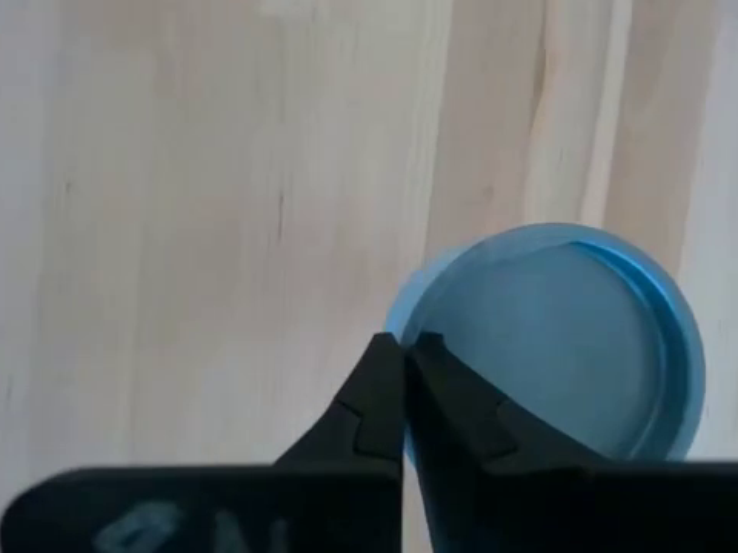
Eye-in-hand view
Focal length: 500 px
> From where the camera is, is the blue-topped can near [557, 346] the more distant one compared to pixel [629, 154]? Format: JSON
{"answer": false}
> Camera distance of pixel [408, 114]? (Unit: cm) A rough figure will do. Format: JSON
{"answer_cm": 25}
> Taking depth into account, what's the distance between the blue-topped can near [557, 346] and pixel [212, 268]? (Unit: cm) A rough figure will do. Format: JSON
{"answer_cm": 18}
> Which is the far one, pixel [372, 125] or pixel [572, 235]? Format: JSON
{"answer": "pixel [372, 125]"}
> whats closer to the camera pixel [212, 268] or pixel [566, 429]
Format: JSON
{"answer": "pixel [566, 429]"}
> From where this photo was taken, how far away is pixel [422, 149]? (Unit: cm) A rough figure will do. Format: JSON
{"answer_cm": 25}
